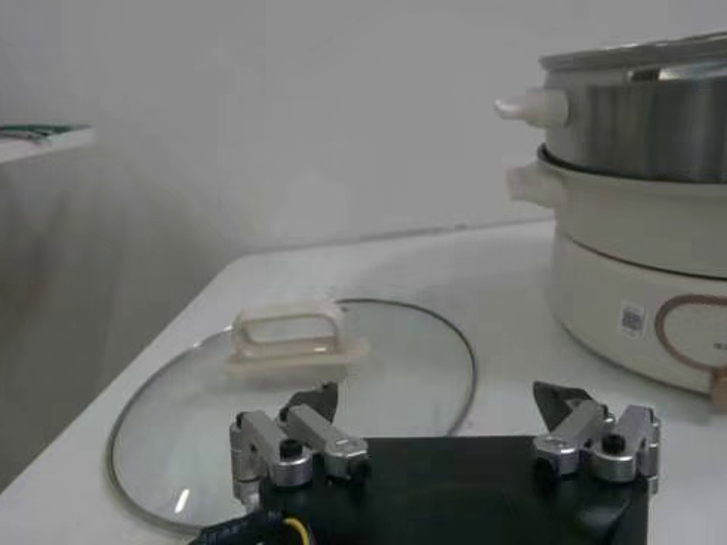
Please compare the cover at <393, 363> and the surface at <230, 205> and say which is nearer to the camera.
the cover at <393, 363>
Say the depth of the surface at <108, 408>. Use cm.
about 43.1 centimetres
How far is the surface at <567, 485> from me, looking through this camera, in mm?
about 132 millimetres
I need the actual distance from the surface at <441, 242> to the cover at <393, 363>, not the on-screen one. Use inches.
about 11.7 inches
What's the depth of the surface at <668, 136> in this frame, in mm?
about 254 millimetres
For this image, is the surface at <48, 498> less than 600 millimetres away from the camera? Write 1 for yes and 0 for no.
1
